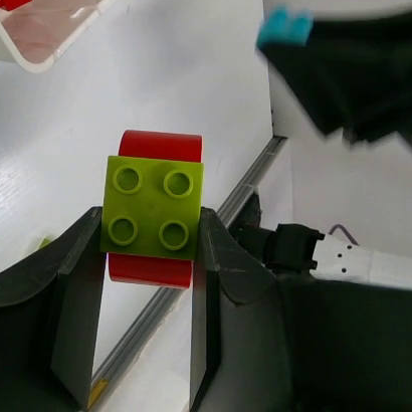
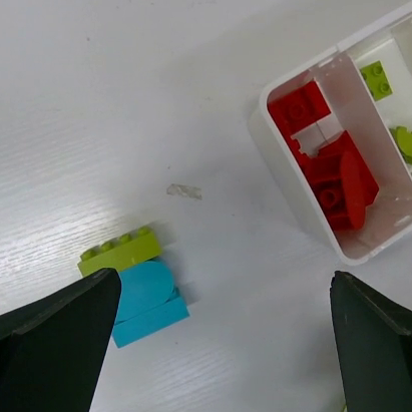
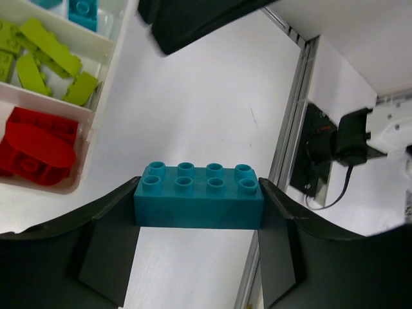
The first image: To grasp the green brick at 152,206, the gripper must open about 1.2 inches.
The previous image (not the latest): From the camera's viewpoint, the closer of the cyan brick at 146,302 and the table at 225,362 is the cyan brick.
